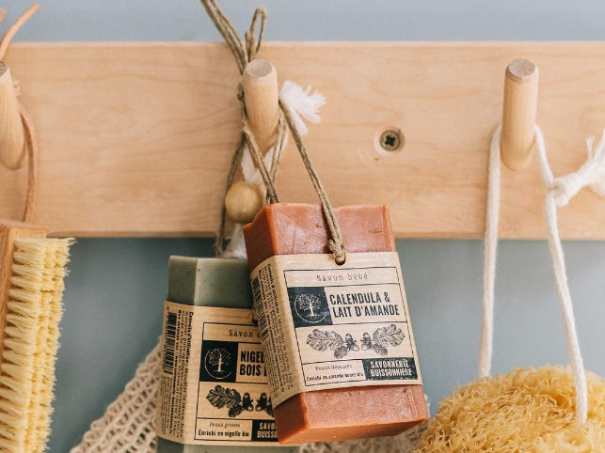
Input: Does the hanging loop located at x=555, y=195 fit in 2.7 inches of space side to side? Return JSON.
Output: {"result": true}
Input: How long is the hanging loop located at x=555, y=195 in inches? Return JSON.
Output: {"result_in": 4.4}
